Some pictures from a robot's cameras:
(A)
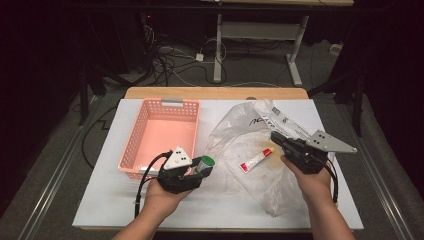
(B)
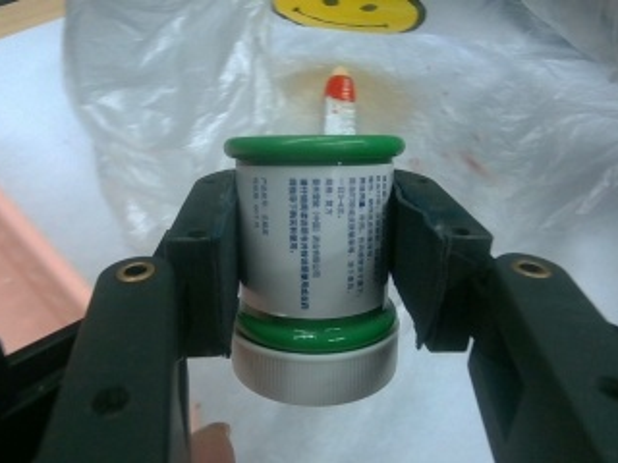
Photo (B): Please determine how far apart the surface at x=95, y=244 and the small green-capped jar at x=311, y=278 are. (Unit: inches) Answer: Roughly 7.6 inches in a straight line.
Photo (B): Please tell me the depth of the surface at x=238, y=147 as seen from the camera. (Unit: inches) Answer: 3.1 inches from the camera.
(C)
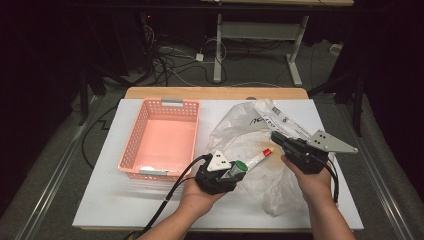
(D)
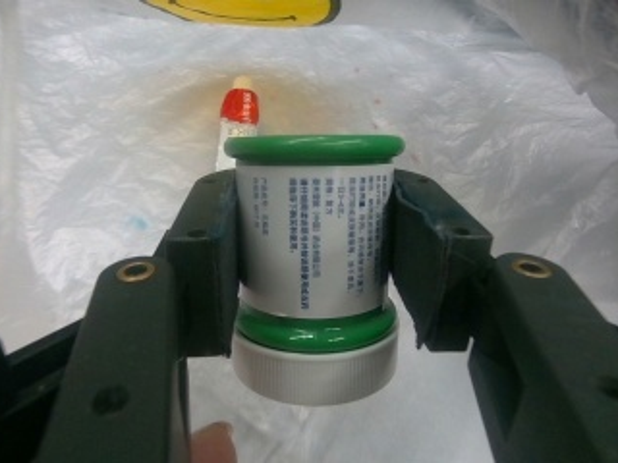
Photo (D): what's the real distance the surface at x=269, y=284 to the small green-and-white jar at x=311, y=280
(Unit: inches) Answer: It comes to 0.3 inches.
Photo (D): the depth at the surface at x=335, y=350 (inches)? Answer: 3.3 inches, roughly.
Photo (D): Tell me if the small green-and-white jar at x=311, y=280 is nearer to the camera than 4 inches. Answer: yes
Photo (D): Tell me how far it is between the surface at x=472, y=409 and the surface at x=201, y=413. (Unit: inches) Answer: Looks like 4.3 inches.
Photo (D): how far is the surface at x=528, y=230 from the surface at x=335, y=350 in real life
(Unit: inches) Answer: Roughly 7.2 inches in a straight line.
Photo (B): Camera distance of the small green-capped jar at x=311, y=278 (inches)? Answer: Looks like 3.1 inches.
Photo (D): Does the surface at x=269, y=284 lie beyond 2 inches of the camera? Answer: yes
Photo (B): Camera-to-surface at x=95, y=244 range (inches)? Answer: I'd say 9.0 inches.
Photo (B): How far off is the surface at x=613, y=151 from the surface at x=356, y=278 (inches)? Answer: 11.5 inches or so.
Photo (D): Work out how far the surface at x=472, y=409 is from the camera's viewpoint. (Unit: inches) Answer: Around 6.9 inches.
